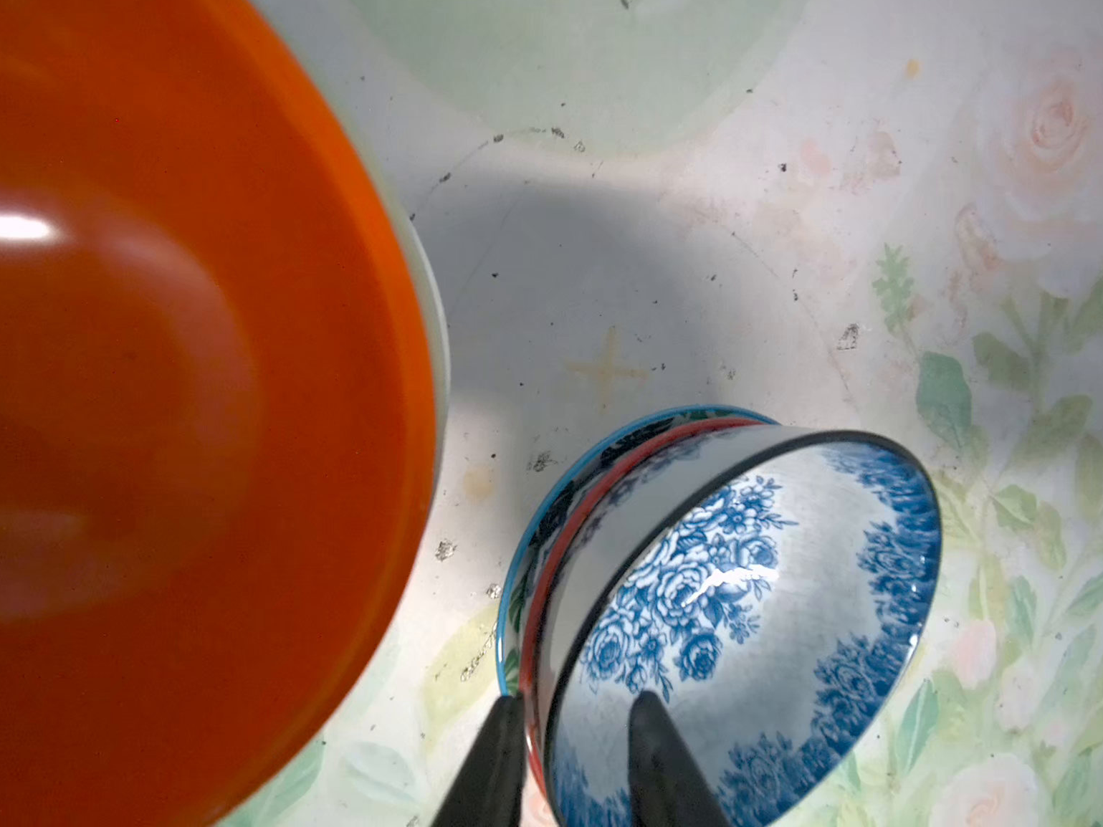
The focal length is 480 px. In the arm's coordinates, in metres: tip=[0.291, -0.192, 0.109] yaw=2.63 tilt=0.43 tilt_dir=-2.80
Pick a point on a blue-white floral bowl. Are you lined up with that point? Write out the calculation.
Blue-white floral bowl: pixel (761, 613)
Going straight down, the gripper lands at: (565, 670)
Gap right in the image: about 0.084 m
Gap up in the image: about -0.024 m (measured in the arm's xy plane; from this camera angle, the point appears above the landing spot)
Image right, in the arm's axes = (cos(yaw), sin(yaw)) = (cos(2.63), sin(2.63)) = (-0.872, 0.490)
Image up, in the arm's axes = (-sin(yaw), cos(yaw)) = (-0.490, -0.872)
Move = gap right * image right + gap up * image up = 0.084 * (-0.872, 0.490) + (-0.024) * (-0.490, -0.872) = (-0.061, 0.062) m
New position = tip + move = (0.291, -0.192) + (-0.061, 0.062) = (0.230, -0.130) m
Length of the move = sqrt((-0.061)^2 + 0.062^2) = 0.087 m
Lined up (within 0.02 m)? 0.087 >= 0.02, so no
